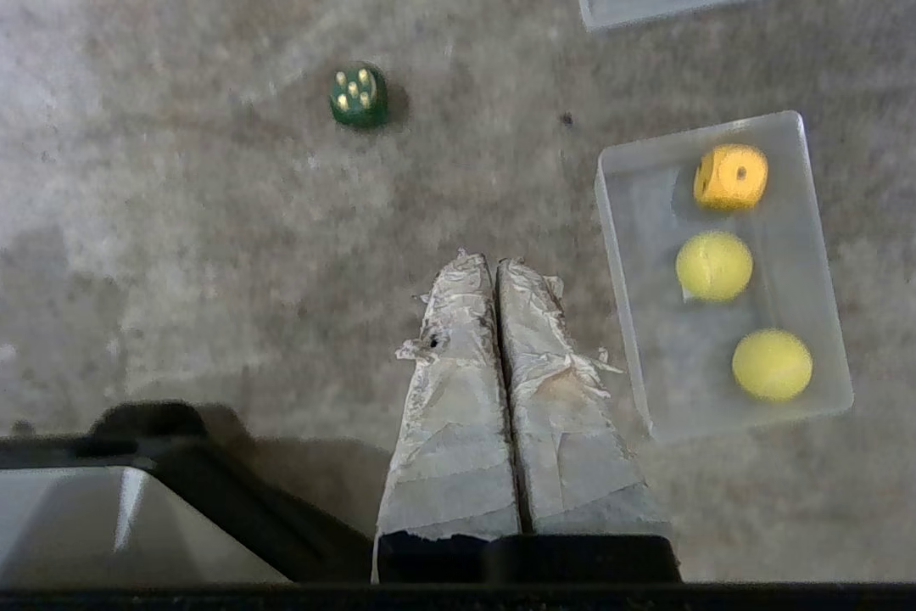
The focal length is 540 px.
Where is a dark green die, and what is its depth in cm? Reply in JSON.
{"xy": [358, 86], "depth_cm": 52.5}
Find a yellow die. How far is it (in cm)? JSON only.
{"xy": [731, 175], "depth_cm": 49.5}
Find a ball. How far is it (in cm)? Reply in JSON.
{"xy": [772, 359], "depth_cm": 49.1}
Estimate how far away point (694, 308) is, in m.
0.551
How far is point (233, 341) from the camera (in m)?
0.594
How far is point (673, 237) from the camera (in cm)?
55.1
